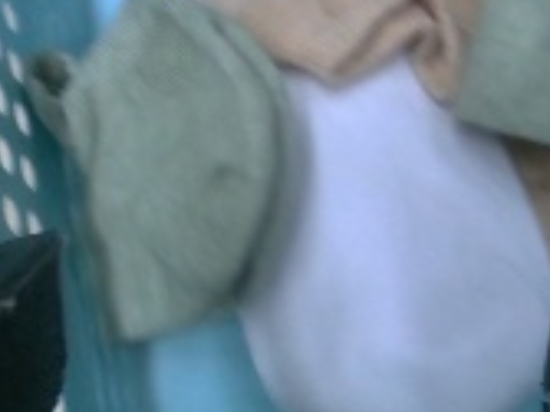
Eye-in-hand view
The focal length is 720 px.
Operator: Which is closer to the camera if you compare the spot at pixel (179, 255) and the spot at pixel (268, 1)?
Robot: Between the spot at pixel (268, 1) and the spot at pixel (179, 255), the nearer to the camera turns out to be the spot at pixel (179, 255).
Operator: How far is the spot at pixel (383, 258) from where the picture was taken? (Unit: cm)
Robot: The camera is separated from the spot at pixel (383, 258) by 17.6 centimetres.
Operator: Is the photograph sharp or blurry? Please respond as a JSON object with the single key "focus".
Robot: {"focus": "blurry"}
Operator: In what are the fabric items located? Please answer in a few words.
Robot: In a blue-green container
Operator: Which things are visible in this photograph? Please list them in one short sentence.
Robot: The photograph shows green, beige and white fabric items, a blue-green container with holes, and part of a dark object at the left edge.
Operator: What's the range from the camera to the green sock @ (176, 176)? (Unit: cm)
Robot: From where the picture was taken, the green sock @ (176, 176) is about 16.5 centimetres away.
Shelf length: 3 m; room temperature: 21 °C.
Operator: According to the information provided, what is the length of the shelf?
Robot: The length of the shelf is 3 m.
